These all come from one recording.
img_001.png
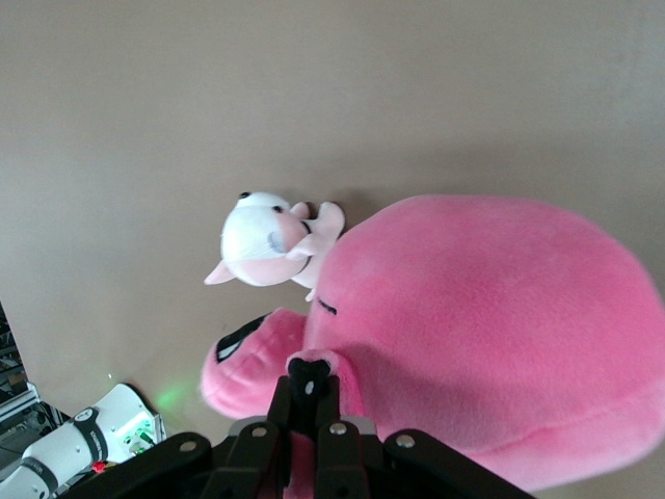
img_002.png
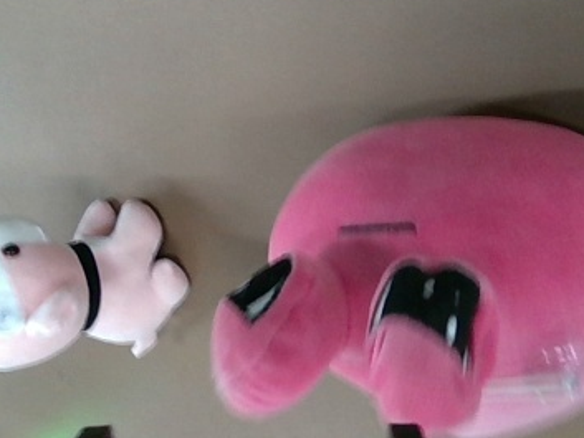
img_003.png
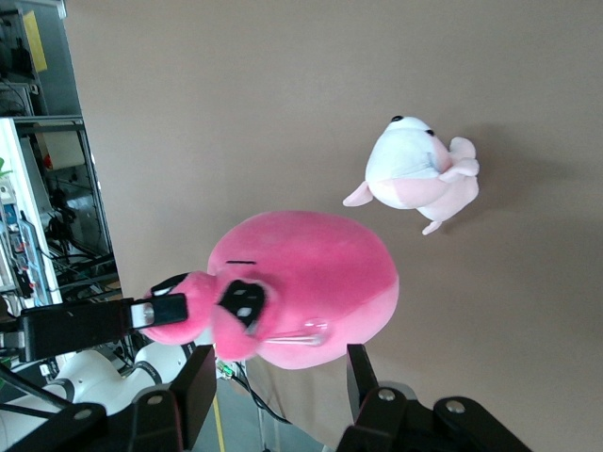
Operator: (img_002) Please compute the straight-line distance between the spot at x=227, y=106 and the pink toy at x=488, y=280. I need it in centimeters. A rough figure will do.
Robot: roughly 26 cm
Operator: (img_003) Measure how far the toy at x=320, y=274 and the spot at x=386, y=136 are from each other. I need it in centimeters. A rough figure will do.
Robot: The distance is about 24 cm.
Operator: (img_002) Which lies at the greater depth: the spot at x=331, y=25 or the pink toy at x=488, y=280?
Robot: I think the spot at x=331, y=25.
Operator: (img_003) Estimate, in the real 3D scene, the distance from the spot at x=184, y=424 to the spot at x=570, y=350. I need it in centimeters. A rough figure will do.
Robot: About 58 cm, straight-line.
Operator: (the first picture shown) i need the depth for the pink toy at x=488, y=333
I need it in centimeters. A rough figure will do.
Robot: The camera is 20 cm from the pink toy at x=488, y=333.
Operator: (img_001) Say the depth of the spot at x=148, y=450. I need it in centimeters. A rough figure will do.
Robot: Roughly 11 cm.
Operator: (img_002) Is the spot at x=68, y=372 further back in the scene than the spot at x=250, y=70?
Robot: yes
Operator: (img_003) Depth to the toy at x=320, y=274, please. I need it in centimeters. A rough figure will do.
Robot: Maybe 26 cm.
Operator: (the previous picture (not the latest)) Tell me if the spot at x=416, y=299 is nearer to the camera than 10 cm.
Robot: no
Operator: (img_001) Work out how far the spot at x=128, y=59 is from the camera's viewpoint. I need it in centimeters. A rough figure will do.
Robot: I'd estimate 69 cm.
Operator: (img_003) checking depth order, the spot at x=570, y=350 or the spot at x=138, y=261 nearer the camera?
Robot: The spot at x=570, y=350, by the look of it.
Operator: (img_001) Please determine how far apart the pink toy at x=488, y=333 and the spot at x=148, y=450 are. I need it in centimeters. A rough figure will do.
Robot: approx 16 cm
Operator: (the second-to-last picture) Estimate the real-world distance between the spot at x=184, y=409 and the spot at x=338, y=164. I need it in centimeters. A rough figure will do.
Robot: It's about 44 cm.
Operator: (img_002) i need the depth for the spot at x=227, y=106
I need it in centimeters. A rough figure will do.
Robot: The camera is 44 cm from the spot at x=227, y=106.
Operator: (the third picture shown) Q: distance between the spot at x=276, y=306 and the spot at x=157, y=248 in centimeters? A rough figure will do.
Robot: It's about 108 cm.
